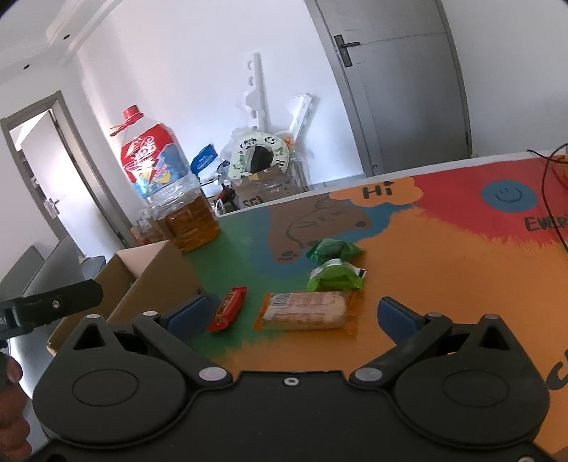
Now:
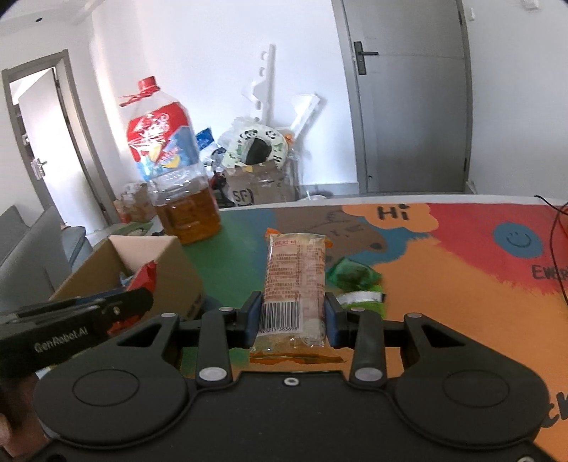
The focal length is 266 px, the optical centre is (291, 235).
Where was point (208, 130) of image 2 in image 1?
[210, 146]
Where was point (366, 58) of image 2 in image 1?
[349, 49]
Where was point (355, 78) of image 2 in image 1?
[342, 71]
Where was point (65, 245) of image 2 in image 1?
[87, 274]
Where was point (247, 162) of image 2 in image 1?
[252, 171]
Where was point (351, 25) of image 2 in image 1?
[328, 20]
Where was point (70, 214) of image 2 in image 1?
[89, 246]
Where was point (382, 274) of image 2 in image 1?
[365, 249]
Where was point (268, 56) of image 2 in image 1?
[254, 64]
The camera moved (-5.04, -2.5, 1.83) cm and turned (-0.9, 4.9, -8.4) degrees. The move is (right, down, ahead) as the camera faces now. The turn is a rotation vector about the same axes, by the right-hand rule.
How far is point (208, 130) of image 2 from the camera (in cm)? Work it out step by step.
In image 1: (210, 146)
Lens distortion: too large to triangulate
Estimated depth ≈ 188.5 cm
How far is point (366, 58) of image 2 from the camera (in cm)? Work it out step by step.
In image 1: (349, 49)
Lens distortion: too large to triangulate
Estimated depth ≈ 136.5 cm
